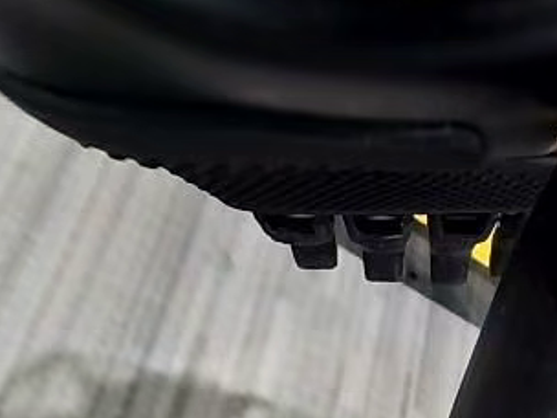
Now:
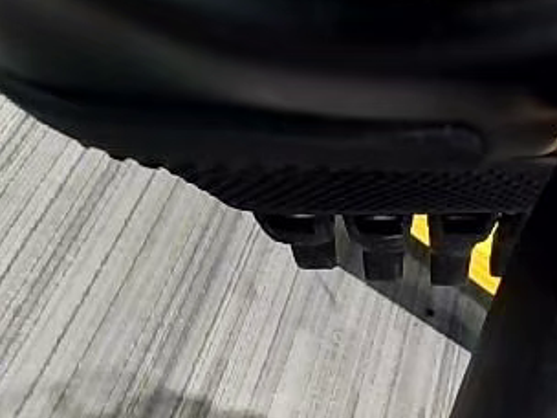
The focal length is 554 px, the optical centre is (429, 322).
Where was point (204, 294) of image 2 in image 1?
[182, 270]
